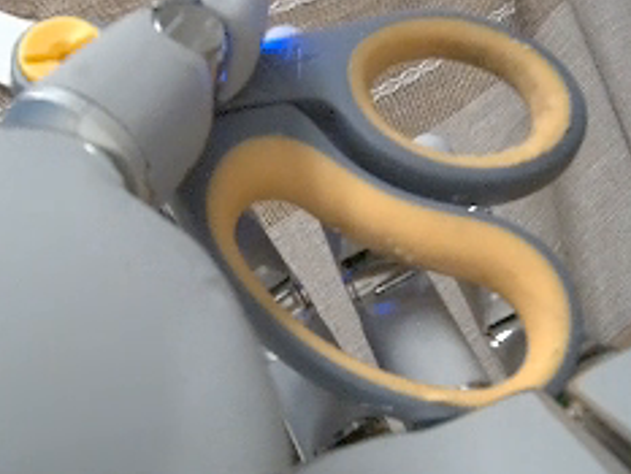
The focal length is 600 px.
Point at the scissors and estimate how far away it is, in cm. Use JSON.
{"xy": [307, 147], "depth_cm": 11.1}
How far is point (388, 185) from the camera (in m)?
0.111
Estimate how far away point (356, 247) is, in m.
0.114
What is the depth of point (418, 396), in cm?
9.6
